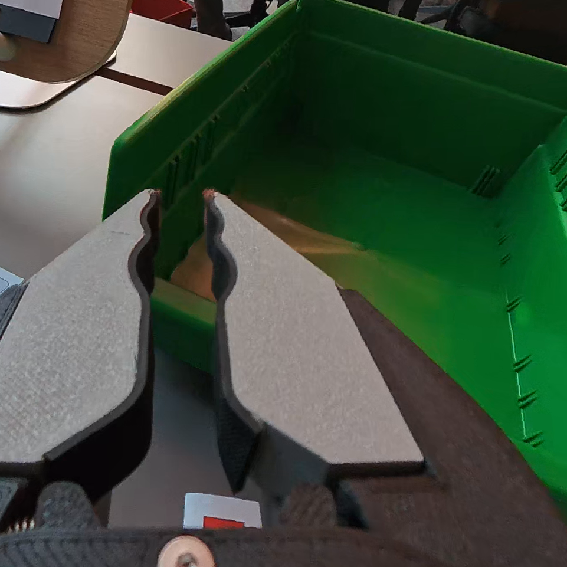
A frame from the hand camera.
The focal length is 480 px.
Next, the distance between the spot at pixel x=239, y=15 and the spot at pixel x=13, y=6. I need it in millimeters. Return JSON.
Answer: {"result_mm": 2350}
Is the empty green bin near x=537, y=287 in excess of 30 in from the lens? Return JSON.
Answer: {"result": false}
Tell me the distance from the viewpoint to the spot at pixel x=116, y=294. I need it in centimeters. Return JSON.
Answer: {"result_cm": 8.9}
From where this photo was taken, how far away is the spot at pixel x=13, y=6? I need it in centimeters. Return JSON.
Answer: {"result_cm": 23.9}
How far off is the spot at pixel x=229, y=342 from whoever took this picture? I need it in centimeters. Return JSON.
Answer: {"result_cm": 8.4}
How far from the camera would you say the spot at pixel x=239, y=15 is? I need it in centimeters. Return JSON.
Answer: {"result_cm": 226.6}
